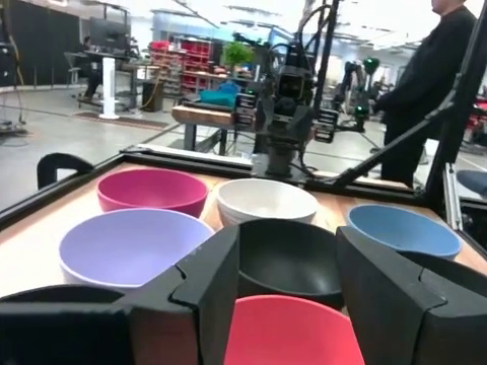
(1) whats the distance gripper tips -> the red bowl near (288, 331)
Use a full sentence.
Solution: The Euclidean distance from the gripper fingertips to the red bowl near (288, 331) is 18.6 cm.
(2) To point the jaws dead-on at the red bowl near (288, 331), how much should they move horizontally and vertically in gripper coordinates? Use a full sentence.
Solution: The sideways and vertical offset from the gripper's axis to the red bowl near (288, 331) is 1.0 cm to the right and 14.7 cm down.
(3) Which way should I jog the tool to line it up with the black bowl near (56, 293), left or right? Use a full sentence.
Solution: With the gripper as reference, the black bowl near (56, 293) sits to the left.
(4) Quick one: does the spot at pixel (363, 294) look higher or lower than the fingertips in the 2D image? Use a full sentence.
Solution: The spot at pixel (363, 294) is lower in the 2D image.
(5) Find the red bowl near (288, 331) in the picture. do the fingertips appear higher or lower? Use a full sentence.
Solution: The fingertips are higher in the picture.
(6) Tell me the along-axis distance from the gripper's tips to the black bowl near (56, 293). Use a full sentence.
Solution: Only counting the approach direction, the black bowl near (56, 293) is forward of the fingertip plane by 9.7 cm.
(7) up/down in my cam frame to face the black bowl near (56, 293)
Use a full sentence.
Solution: To point right at the black bowl near (56, 293), the image-frame shift for the gripper is down.
